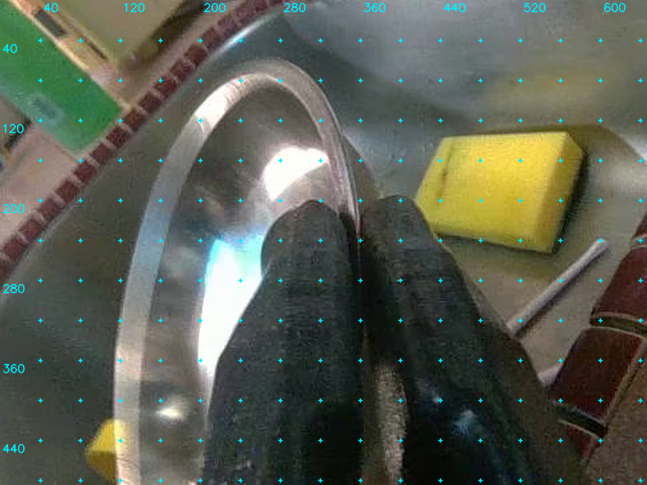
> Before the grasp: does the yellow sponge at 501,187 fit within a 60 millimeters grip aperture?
no
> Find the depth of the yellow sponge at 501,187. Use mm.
approx. 307 millimeters
